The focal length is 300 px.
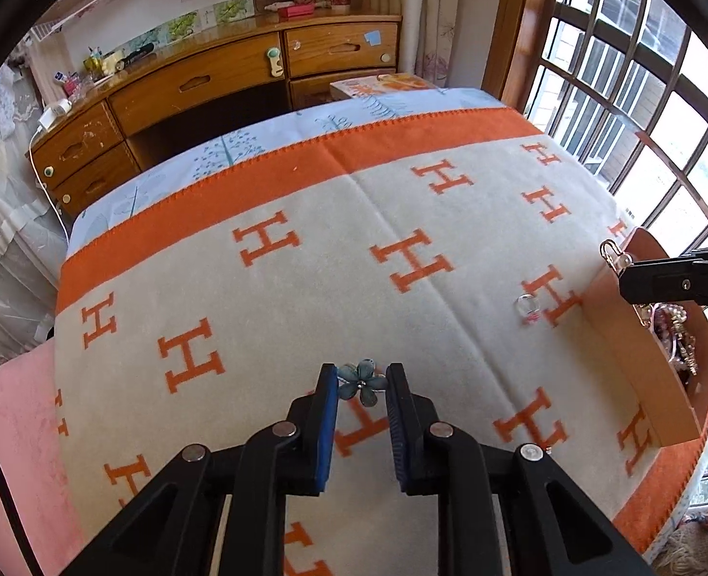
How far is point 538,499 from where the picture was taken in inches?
1.76

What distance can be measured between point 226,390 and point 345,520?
0.11 metres

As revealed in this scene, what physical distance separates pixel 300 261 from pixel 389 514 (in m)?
0.18

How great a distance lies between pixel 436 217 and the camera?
0.24 metres

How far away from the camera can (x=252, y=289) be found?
204 mm

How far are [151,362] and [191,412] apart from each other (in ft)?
0.17

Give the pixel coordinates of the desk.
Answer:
[195, 82]

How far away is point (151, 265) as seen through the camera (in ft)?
0.71

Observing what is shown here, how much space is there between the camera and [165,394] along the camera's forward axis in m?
0.16

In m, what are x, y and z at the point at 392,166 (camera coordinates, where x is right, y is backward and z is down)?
(0.037, -0.270, -0.118)

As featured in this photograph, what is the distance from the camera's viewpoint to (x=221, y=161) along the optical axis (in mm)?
288

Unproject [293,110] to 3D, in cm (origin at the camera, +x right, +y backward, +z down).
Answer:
(-18.1, -76.5, -53.1)

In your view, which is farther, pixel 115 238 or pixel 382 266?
pixel 115 238

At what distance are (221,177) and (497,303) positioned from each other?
0.28 m

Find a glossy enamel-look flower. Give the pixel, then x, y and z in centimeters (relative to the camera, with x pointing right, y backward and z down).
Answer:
(362, 381), at (0.4, -12.7, 4.1)

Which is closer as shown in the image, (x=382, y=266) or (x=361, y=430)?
(x=361, y=430)

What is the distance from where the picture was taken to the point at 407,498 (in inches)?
5.35

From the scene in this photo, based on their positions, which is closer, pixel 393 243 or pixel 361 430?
pixel 361 430

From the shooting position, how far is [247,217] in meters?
0.24
